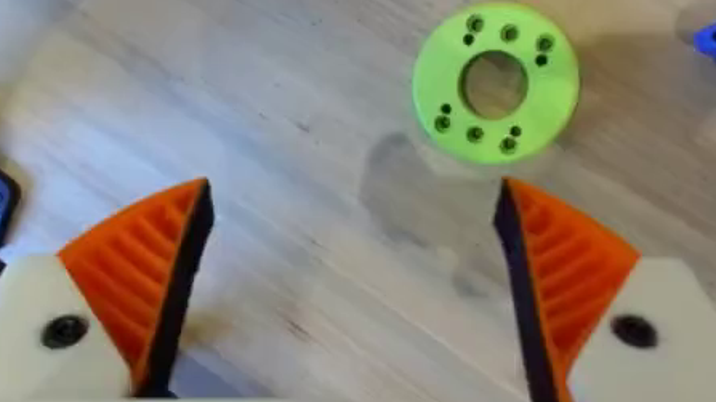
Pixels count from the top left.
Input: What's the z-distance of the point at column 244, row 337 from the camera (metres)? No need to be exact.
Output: 0.43
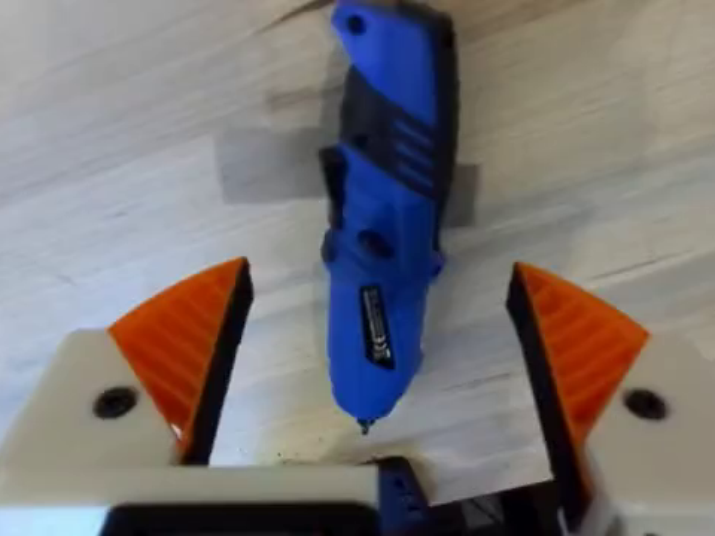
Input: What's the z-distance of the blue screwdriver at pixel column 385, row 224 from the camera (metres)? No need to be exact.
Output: 0.22
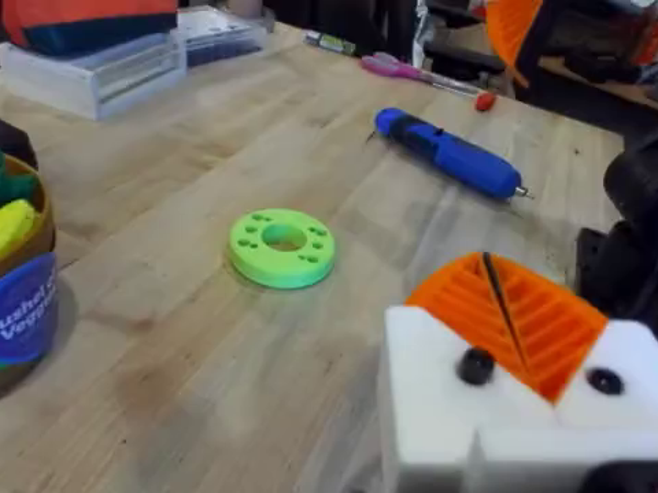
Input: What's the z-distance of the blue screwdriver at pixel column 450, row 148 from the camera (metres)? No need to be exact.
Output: 0.58
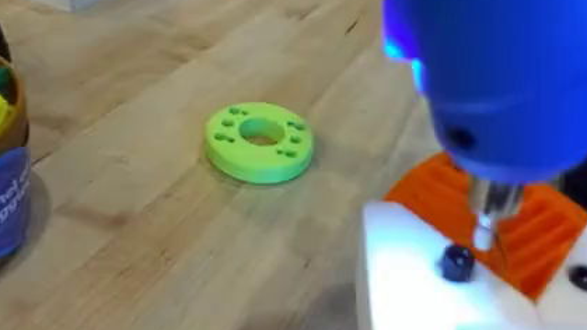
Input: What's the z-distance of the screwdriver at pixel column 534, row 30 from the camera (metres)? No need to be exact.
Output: 0.07
